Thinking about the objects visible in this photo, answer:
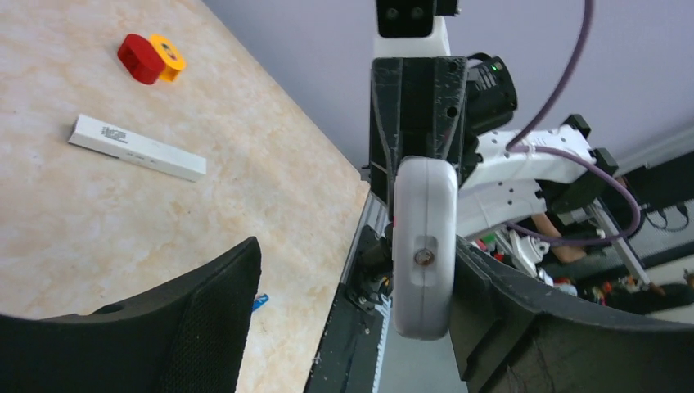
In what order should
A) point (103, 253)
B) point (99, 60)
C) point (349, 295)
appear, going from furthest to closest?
point (349, 295), point (99, 60), point (103, 253)

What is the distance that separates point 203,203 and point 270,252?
121 millimetres

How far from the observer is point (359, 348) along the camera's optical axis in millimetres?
572

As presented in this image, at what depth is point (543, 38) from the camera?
686 mm

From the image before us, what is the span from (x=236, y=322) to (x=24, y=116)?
425 millimetres

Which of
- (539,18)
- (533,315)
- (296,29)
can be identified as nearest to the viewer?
(533,315)

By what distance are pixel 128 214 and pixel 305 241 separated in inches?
10.90

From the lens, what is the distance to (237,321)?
0.112 metres

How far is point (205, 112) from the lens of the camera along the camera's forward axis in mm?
576

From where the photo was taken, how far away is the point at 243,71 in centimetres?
71.1

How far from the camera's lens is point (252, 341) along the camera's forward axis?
444mm

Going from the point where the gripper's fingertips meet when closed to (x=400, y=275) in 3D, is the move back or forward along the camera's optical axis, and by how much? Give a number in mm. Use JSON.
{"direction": "back", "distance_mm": 43}

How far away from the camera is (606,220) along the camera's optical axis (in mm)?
636

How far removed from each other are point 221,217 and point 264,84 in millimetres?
361

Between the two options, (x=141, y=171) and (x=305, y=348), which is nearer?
(x=141, y=171)

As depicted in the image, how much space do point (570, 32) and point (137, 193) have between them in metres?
0.787

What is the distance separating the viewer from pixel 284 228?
58.5cm

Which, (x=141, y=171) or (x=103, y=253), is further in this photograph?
(x=141, y=171)

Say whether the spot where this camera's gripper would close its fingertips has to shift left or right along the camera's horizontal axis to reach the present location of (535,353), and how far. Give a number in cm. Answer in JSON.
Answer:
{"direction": "right", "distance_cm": 3.8}

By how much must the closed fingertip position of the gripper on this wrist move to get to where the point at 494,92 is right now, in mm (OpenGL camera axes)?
(129, 114, -171)

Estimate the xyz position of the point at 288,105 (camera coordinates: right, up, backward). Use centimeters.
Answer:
(-14.1, 20.1, -77.7)

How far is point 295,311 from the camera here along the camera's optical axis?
20.43 inches

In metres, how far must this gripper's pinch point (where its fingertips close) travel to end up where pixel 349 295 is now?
0.489

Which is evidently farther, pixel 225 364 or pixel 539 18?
pixel 539 18

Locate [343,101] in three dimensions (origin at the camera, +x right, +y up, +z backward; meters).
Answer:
(-0.023, 0.228, -0.845)

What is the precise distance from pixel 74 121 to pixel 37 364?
475 millimetres

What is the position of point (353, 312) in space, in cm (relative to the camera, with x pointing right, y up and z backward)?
(0.2, -19.8, -60.4)
